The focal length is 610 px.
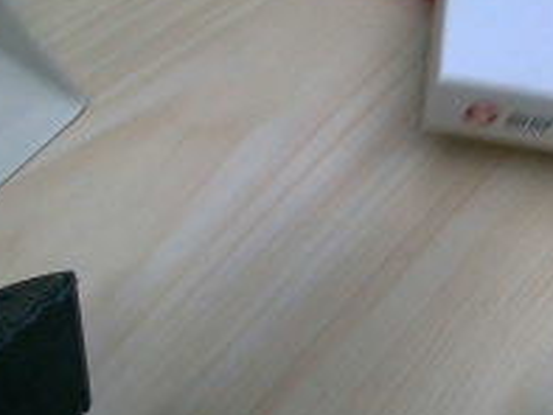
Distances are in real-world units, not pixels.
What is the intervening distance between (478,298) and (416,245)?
0.017m

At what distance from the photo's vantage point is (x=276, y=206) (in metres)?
0.133

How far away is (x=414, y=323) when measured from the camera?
0.387ft

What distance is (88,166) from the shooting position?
139mm

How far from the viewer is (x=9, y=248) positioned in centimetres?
12.8

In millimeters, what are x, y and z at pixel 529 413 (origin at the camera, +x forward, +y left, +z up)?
(108, -48, -39)

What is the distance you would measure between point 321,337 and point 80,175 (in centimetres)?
6.4

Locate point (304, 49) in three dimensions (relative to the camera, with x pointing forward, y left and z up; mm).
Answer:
(157, -8, 40)

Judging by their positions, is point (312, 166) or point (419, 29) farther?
point (419, 29)

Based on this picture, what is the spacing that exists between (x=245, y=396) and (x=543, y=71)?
86 mm

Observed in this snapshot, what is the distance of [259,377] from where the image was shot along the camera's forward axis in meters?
0.113

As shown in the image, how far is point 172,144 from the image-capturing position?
0.465ft

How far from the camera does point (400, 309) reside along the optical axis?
0.120 metres

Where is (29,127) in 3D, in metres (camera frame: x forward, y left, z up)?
(0.143, 0.055, 0.018)

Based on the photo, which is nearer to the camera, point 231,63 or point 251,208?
point 251,208

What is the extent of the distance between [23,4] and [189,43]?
45 millimetres

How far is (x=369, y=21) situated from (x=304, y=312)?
0.276 ft

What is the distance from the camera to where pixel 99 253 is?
12.7 centimetres

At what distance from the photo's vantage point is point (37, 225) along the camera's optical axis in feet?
0.429

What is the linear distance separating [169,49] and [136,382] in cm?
8.4

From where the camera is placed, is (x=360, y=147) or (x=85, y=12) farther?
(x=85, y=12)
